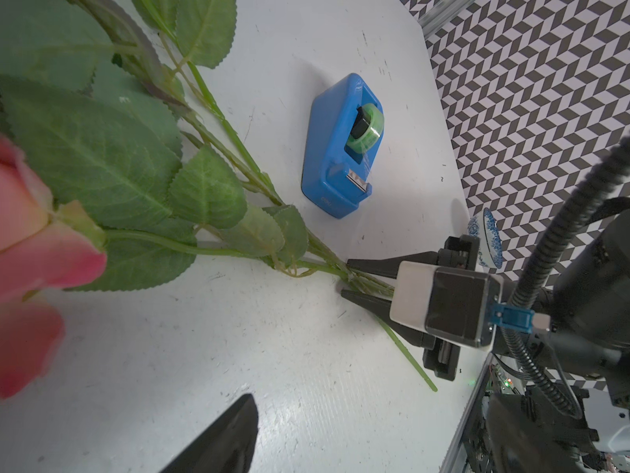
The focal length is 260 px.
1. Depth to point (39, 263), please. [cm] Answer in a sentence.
The depth of point (39, 263) is 8.9 centimetres.
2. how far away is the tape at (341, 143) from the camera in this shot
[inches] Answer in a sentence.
In camera coordinates, the tape at (341, 143) has a depth of 8.8 inches.
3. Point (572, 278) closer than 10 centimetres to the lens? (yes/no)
no
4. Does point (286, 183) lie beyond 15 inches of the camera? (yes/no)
no
